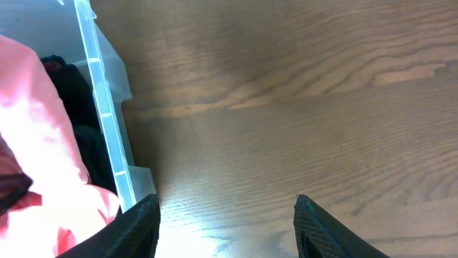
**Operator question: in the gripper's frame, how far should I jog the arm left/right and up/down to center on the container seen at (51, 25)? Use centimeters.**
19.4 centimeters left / 6.9 centimeters up.

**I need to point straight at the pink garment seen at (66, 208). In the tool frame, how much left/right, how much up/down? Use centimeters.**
12.4 centimeters left / 5.9 centimeters down.

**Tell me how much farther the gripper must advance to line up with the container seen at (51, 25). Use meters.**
Approximately 0.203 meters.

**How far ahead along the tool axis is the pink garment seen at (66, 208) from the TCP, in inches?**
Approximately 2.4 inches.

